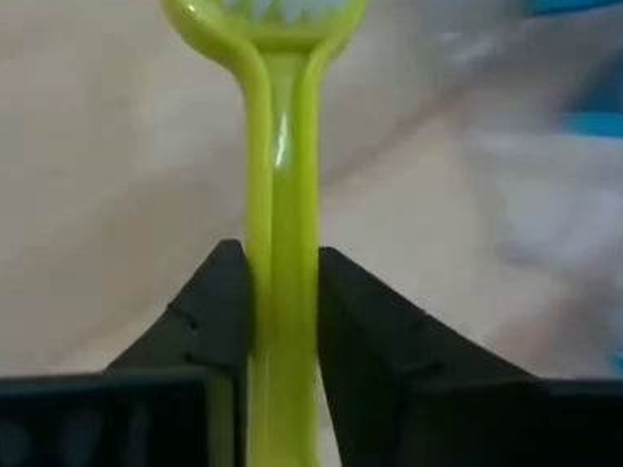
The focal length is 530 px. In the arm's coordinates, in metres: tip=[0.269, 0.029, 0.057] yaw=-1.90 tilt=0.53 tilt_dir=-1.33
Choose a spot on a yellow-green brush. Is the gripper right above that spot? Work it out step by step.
Yellow-green brush: at (276, 188)
Spot straight below the gripper: (191, 228)
Gap right in the picture ≈ -0.010 m (measured parallel to the ground, though from here the point appears right of the landing spot)
Gap up in the picture ≈ 0.018 m
Picture right, in the arm's axes = (cos(yaw), sin(yaw)) = (cos(-1.90), sin(-1.90)) = (-0.323, -0.946)
Picture up, in the arm's axes = (-sin(yaw), cos(yaw)) = (0.946, -0.323)
Move = gap right · picture right + gap up · picture up = -0.010 · (-0.323, -0.946) + 0.018 · (0.946, -0.323) = (0.020, 0.004) m
Target = tip + move = (0.269, 0.029) + (0.020, 0.004) = (0.289, 0.033) m
Length of the move = √(0.020² + 0.004²) = 0.02040 m
Lined up (within 0.02 m)? 0.02040 ≥ 0.02, so no
